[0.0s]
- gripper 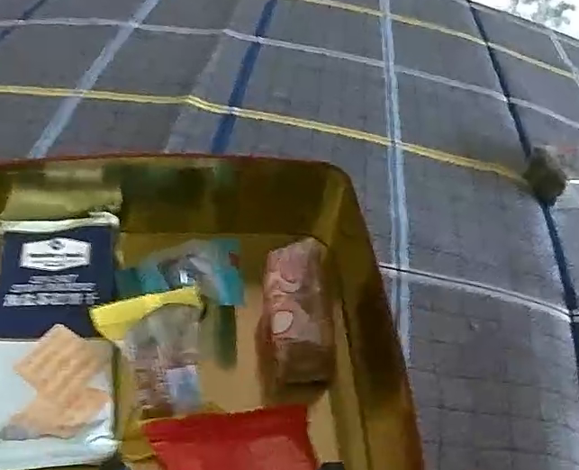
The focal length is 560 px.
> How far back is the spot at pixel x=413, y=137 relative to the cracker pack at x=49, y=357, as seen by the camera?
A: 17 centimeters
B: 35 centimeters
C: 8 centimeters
A
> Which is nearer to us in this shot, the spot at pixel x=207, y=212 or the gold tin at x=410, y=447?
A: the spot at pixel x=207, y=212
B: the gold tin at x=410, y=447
B
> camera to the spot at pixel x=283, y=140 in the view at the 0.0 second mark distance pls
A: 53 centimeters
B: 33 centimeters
B
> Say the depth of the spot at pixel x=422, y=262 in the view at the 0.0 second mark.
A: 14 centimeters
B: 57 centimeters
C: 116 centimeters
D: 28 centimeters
D
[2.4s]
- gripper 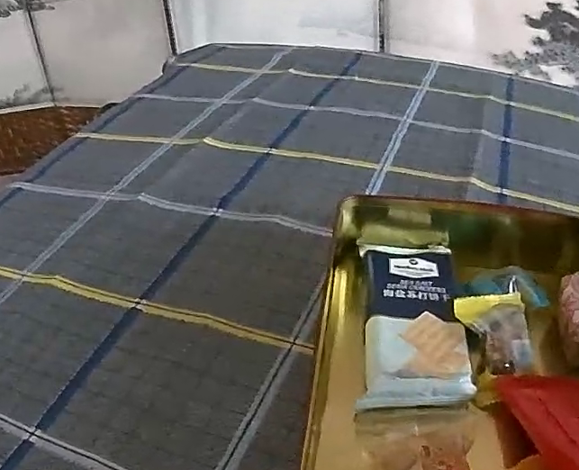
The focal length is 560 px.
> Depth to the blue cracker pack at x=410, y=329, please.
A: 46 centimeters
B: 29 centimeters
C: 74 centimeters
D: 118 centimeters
B
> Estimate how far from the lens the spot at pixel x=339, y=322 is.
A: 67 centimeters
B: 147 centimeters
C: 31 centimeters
C
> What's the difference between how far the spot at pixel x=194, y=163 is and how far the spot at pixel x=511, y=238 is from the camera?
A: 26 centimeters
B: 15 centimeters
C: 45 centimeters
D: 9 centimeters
B
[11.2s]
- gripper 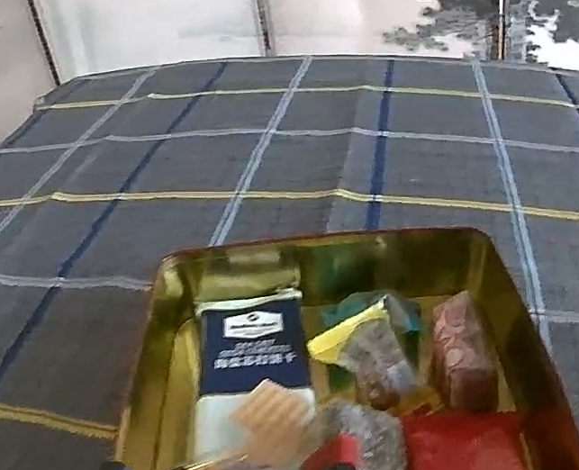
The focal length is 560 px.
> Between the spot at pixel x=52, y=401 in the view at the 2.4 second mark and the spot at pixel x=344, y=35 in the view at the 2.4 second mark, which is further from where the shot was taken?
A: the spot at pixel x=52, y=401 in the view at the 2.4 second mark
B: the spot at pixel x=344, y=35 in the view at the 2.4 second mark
B
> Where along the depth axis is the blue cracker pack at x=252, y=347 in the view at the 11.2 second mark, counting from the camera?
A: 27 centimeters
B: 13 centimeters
A
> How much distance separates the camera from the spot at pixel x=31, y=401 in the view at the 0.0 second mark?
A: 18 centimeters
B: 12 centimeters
A
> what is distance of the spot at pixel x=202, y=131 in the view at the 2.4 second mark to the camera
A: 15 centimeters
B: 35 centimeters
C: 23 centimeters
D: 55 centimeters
D
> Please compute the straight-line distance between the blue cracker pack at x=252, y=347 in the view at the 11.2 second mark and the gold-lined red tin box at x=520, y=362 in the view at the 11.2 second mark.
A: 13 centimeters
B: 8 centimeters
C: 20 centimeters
A
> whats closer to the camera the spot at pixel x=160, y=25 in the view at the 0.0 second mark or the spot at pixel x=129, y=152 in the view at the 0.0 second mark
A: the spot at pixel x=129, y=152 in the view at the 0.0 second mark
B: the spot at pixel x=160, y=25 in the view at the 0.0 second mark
A
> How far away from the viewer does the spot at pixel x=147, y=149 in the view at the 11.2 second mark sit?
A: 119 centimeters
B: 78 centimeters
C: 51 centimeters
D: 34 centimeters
C
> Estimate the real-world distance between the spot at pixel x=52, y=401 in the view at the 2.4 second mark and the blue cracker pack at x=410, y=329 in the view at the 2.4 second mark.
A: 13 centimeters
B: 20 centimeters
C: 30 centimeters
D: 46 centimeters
B
